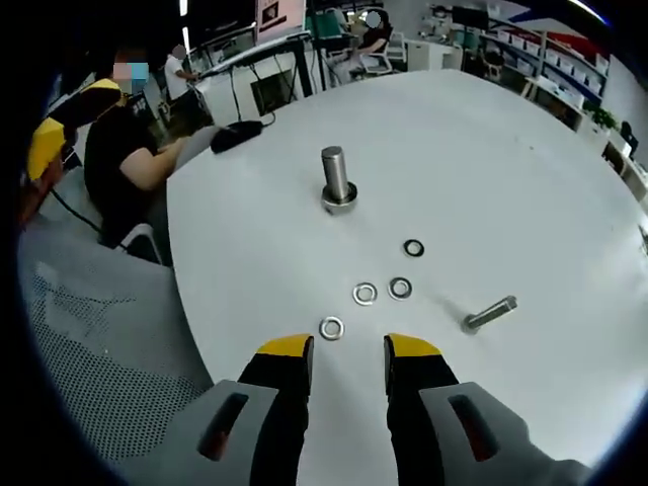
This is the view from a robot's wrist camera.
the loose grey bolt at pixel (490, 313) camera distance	4.2 in
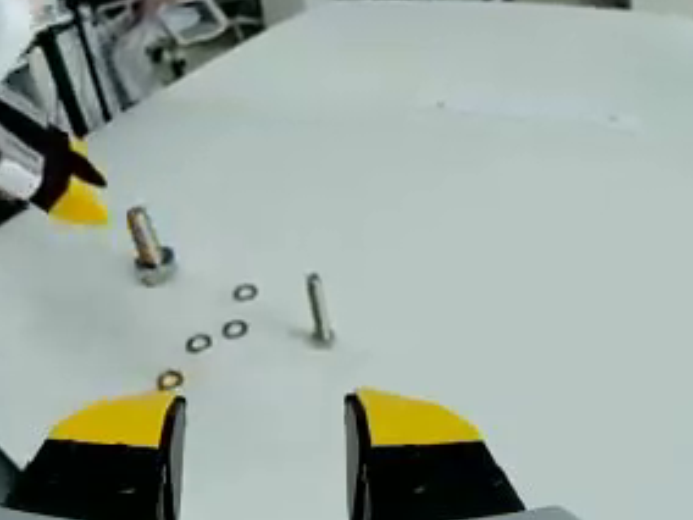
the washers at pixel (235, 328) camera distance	14.8 in
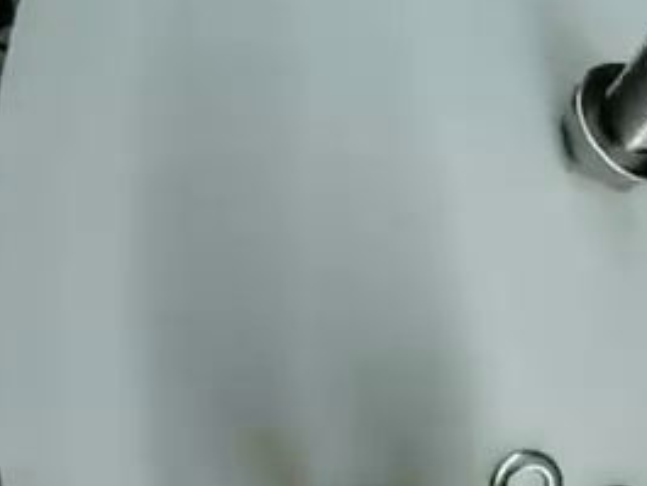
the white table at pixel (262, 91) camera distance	6.0 in
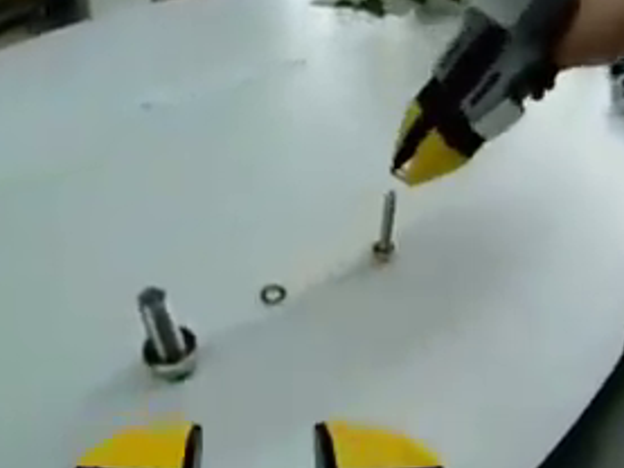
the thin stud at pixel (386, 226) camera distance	14.8 in
